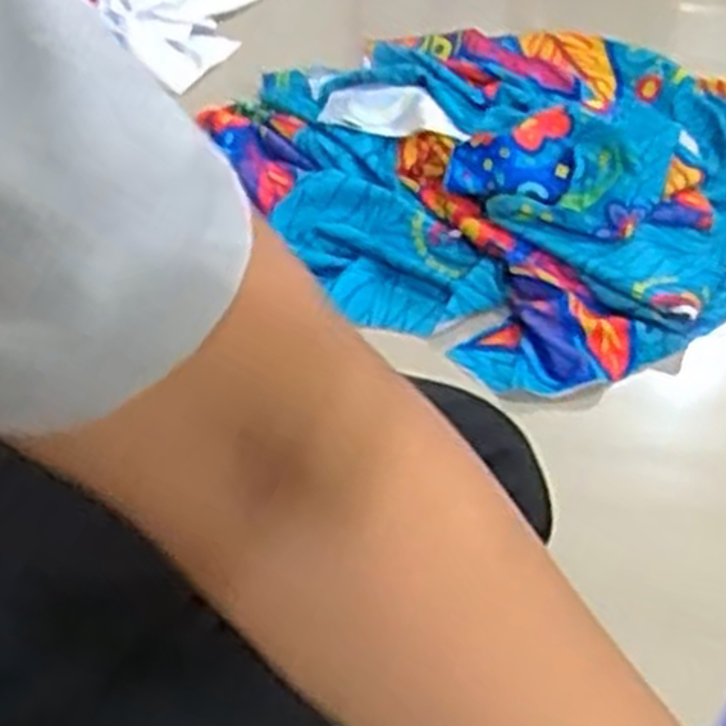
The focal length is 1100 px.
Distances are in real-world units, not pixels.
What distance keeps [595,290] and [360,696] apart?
1.384ft

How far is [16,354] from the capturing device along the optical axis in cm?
23.3

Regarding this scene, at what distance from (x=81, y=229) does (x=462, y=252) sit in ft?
1.627

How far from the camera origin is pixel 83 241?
0.231m

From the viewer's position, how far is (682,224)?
73.4cm

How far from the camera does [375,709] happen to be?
0.296 meters

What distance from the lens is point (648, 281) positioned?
2.187 ft

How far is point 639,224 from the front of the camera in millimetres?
714

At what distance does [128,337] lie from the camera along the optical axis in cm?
24.0

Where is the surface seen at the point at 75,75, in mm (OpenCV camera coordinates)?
(-56, -58, 225)

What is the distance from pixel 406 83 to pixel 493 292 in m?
0.209

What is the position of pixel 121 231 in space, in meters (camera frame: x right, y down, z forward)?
(-0.049, -0.028, 0.235)

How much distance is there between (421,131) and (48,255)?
0.564 meters

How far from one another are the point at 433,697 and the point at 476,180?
0.493m

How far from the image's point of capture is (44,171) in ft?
0.733

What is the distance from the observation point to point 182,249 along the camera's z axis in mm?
243

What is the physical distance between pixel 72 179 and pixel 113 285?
24mm

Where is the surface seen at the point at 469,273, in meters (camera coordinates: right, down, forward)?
(0.068, -0.057, 0.687)
